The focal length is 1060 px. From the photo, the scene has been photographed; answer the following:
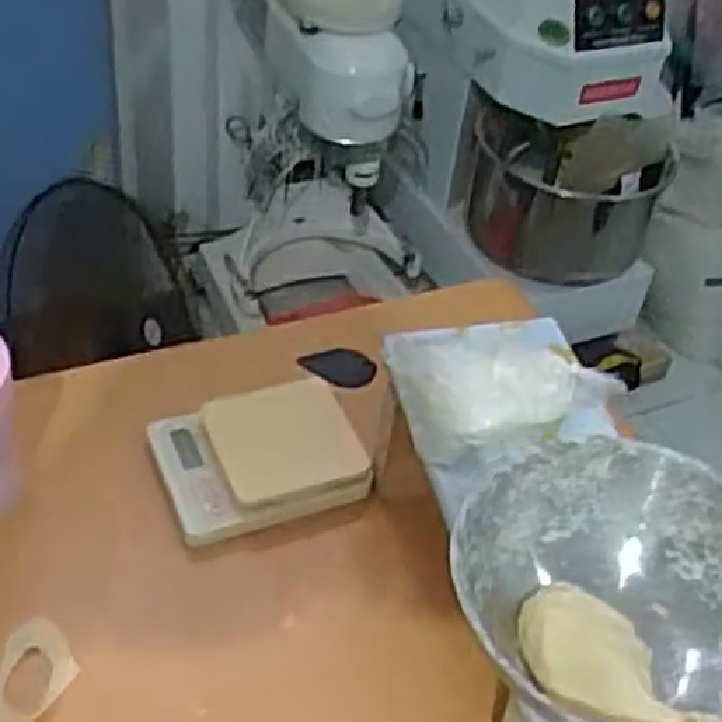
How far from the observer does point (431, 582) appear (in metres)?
0.86

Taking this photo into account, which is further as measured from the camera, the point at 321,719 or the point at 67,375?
the point at 67,375

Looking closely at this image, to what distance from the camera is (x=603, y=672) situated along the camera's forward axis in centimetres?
66.8

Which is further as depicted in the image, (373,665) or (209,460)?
(209,460)

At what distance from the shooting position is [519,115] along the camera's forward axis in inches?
76.43

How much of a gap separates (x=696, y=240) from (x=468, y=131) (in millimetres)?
556

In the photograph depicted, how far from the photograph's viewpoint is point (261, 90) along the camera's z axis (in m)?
1.74

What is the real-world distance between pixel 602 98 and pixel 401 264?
50.1 cm

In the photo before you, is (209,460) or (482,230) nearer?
(209,460)

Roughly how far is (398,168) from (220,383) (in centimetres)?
109.6

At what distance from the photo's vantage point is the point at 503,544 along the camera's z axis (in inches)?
28.91

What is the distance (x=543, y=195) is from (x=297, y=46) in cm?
61.1

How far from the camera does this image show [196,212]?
2.05 metres

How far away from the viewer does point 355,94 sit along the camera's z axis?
1.67m

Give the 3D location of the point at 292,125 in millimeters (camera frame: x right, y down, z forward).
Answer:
(-115, -395, 1774)

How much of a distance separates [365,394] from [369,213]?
101.7 centimetres

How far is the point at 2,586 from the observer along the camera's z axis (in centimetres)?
84.3

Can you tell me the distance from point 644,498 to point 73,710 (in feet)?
1.43

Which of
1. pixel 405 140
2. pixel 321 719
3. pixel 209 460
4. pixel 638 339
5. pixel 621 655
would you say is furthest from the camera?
pixel 638 339

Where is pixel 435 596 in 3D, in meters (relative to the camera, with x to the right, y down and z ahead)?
(0.059, 0.187, 0.850)

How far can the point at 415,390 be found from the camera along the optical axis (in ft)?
2.73

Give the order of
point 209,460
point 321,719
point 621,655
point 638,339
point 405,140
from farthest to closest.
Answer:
point 638,339, point 405,140, point 209,460, point 321,719, point 621,655

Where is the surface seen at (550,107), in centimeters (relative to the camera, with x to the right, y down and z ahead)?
(34.4, -46.1, 191.9)
